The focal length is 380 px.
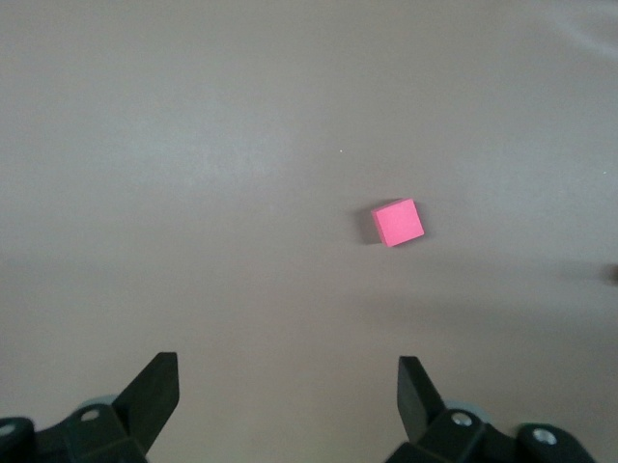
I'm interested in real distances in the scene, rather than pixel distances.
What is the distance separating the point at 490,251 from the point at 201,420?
0.596m

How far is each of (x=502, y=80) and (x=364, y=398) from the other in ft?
1.933

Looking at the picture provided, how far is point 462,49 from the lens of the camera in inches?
23.69

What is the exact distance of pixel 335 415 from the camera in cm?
67.1

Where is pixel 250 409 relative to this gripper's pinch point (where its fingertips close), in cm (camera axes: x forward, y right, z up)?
(51.2, -10.1, -25.4)

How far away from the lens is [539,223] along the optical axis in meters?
0.623

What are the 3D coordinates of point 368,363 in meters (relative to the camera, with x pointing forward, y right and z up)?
(0.659, 0.099, -0.225)

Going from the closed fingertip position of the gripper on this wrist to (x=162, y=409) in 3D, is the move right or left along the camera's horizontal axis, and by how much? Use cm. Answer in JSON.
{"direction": "left", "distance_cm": 4.5}

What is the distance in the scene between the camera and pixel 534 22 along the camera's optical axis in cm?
59.3

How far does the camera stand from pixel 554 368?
2.118 ft

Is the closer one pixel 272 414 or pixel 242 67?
pixel 242 67

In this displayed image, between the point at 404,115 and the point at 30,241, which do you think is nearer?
the point at 404,115

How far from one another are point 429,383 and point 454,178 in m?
0.554

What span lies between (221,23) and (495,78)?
459mm

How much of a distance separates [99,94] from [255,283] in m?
0.419

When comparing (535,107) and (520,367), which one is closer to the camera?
(535,107)

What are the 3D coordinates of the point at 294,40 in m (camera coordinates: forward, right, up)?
(0.612, -0.030, 0.320)

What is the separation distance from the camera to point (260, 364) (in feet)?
2.191

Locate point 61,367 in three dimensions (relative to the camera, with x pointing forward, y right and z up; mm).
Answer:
(685, -463, -245)

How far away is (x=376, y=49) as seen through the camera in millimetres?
608

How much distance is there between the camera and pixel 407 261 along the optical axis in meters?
0.639

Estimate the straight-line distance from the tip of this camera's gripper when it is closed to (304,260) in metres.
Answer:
0.483

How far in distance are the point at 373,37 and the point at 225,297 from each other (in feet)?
1.653

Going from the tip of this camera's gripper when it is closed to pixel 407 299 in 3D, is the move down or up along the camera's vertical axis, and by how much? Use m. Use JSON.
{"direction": "down", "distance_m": 0.048}

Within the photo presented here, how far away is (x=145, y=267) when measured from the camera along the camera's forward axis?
66.0 cm
